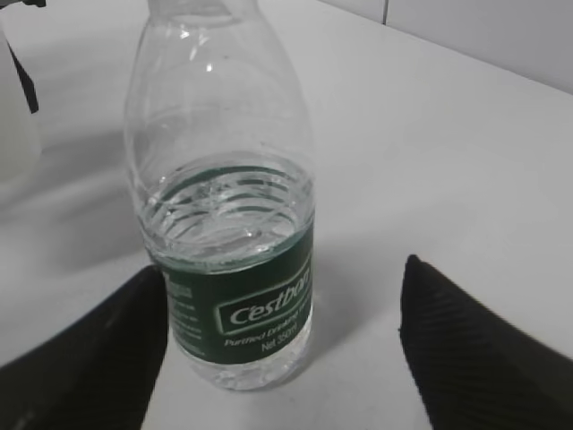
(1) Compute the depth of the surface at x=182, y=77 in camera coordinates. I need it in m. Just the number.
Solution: 0.456
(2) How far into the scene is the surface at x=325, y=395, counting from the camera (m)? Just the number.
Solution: 0.192
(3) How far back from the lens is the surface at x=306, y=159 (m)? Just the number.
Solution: 0.339
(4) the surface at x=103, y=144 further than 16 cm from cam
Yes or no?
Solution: yes
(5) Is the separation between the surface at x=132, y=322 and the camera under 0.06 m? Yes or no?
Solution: no
